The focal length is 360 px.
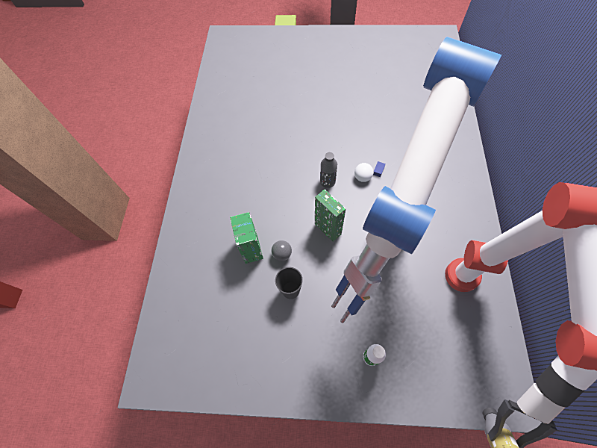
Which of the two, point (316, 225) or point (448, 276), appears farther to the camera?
point (316, 225)

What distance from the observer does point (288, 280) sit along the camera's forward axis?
44.20 inches

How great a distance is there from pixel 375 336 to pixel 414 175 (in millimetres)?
587

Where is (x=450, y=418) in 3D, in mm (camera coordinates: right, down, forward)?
(410, 524, 960)

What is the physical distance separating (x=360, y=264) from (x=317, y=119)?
2.770ft

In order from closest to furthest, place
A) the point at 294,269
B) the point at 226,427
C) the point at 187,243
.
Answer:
the point at 294,269 → the point at 187,243 → the point at 226,427

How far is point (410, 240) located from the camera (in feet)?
2.114

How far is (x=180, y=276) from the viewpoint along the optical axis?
3.819ft

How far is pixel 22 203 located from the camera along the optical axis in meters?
2.072

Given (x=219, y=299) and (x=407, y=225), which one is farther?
(x=219, y=299)

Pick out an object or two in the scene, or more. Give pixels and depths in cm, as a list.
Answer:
- bottle (503,437): 70.3 cm
- box (329,215): 106.5 cm
- ball (363,172): 124.2 cm

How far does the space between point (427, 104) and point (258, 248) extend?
63.0cm

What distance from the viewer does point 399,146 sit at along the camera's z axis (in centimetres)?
135.9

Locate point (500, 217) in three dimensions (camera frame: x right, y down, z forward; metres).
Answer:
(0.709, -0.022, 1.251)

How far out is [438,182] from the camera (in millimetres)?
1283

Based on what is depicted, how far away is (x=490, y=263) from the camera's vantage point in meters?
0.916

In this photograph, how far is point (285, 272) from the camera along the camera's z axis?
3.503 ft

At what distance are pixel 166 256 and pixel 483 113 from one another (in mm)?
1310
